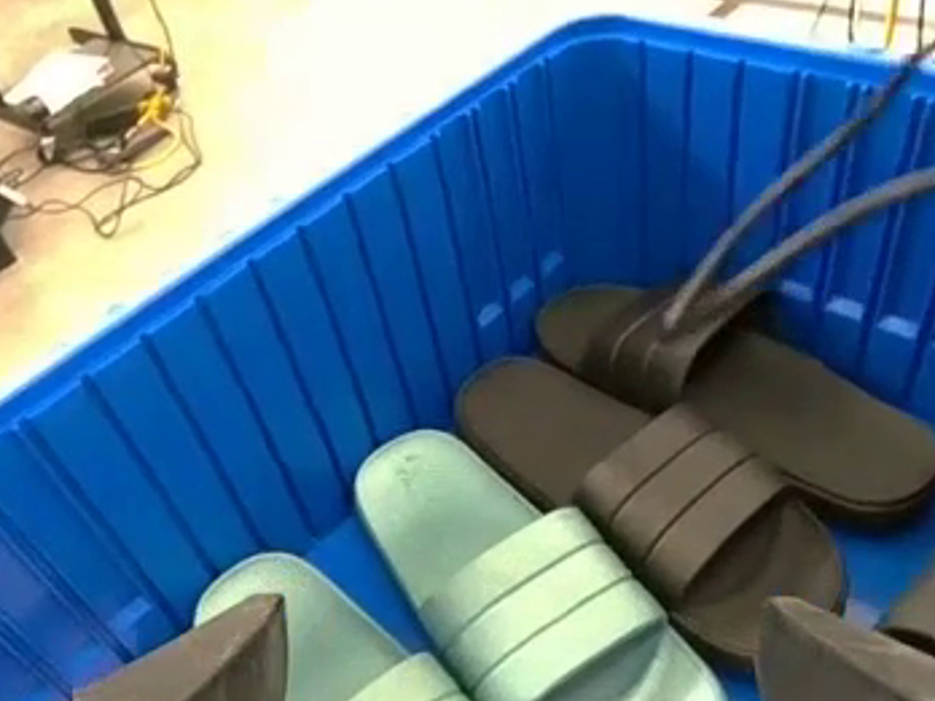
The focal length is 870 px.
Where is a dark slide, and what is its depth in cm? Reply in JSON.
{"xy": [858, 457], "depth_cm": 47.8}
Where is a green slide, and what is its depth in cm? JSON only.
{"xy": [573, 662], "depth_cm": 39.3}
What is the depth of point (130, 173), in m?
2.73
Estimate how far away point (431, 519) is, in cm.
49.9
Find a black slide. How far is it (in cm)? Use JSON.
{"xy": [716, 535], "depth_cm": 42.7}
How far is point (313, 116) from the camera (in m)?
2.74
